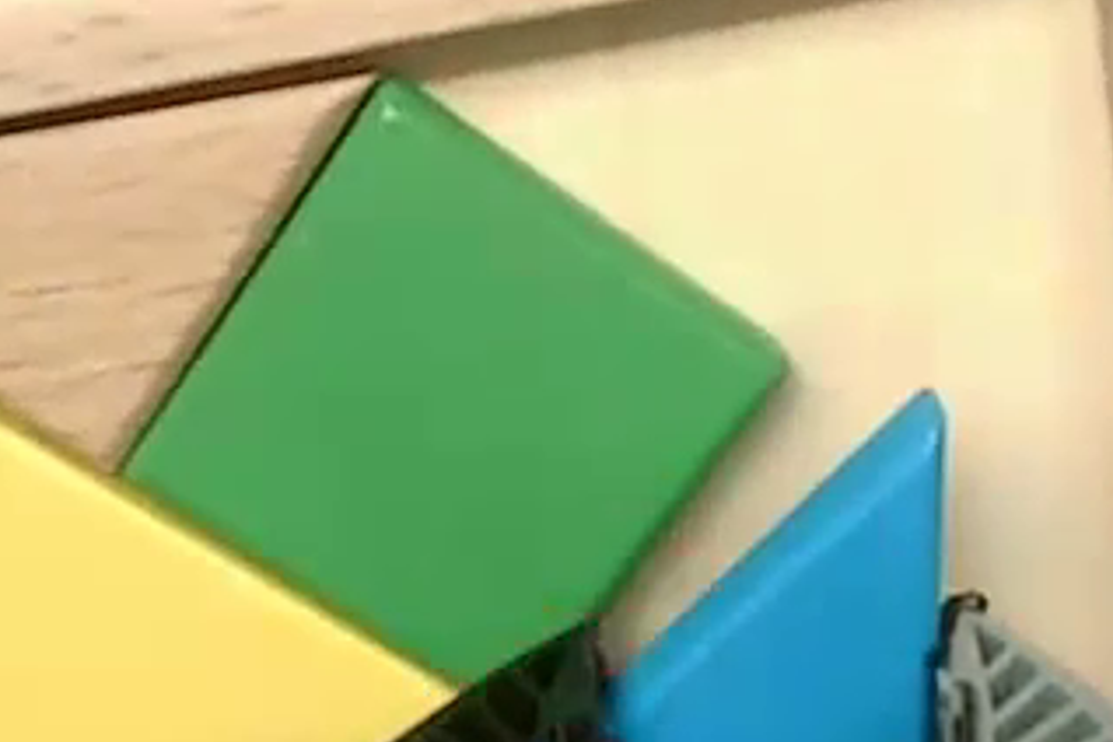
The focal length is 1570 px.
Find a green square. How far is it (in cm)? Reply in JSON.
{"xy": [449, 393], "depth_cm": 11.5}
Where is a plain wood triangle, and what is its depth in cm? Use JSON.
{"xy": [47, 253], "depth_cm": 11.2}
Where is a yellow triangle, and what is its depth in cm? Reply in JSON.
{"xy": [12, 691], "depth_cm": 12.0}
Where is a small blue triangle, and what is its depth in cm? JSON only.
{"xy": [817, 551], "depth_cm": 11.3}
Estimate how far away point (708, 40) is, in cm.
11.6
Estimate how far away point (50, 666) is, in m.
0.120
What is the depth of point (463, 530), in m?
0.118
